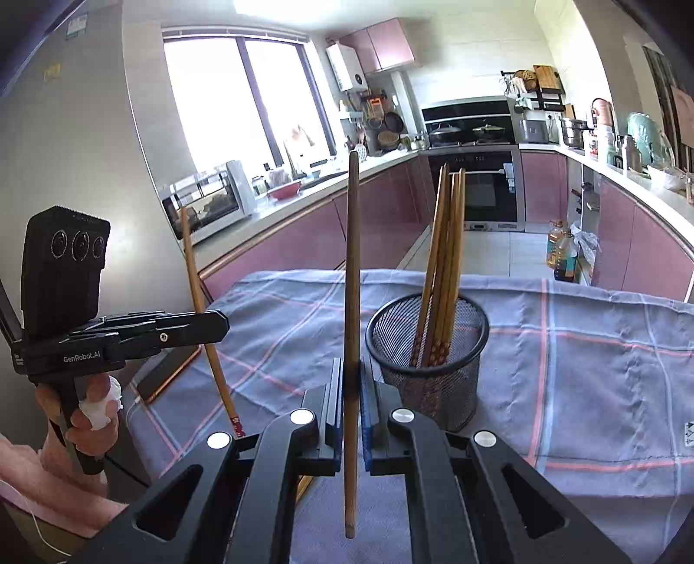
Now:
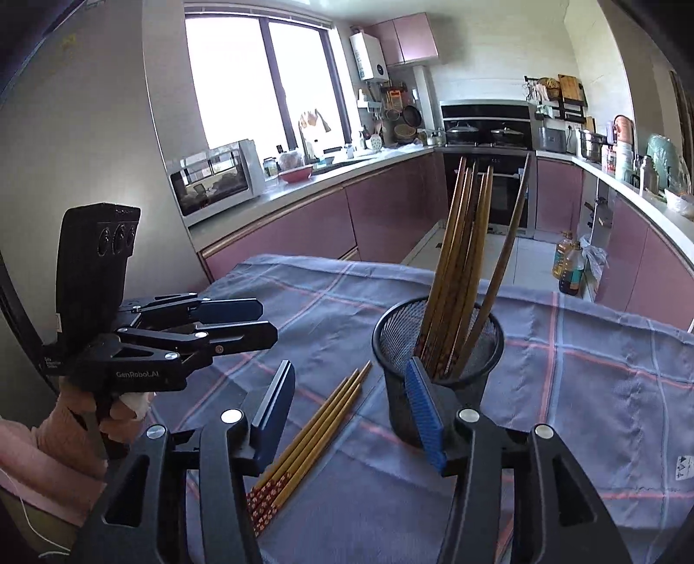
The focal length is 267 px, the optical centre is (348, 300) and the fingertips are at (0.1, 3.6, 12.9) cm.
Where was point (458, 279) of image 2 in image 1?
[441, 275]
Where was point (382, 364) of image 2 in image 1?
[376, 359]
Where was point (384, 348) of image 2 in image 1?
[380, 346]
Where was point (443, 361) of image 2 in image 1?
[435, 353]
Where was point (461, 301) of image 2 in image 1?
[445, 296]
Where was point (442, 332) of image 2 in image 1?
[431, 327]
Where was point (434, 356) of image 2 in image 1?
[427, 349]
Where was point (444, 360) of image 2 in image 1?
[436, 352]
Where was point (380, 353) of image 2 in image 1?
[374, 350]
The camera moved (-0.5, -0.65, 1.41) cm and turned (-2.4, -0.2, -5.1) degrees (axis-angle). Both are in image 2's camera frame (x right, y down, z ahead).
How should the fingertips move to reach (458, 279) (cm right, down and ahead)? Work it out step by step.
Match in image 1: (441, 275)
Lens distortion: too large to triangulate
Estimated depth ≈ 18.5 cm
Right of the camera ≈ 8.2 cm
Down from the camera ≈ -1.6 cm
Offset = (right, down, depth) − fingertips = (8.2, -1.6, 18.5) − (0.1, 3.6, 12.9) = (8.1, -5.2, 5.6) cm
If I closed now, would that point be between the fingertips? no
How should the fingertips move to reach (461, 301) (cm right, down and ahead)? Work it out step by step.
Match in image 1: (445, 296)
Lens distortion: too large to triangulate
Estimated depth ≈ 18.2 cm
Right of the camera ≈ 8.2 cm
Down from the camera ≈ 0.1 cm
Offset = (right, down, depth) − fingertips = (8.2, 0.1, 18.2) − (0.1, 3.6, 12.9) = (8.1, -3.5, 5.3) cm
If I closed now, would that point be between the fingertips? no
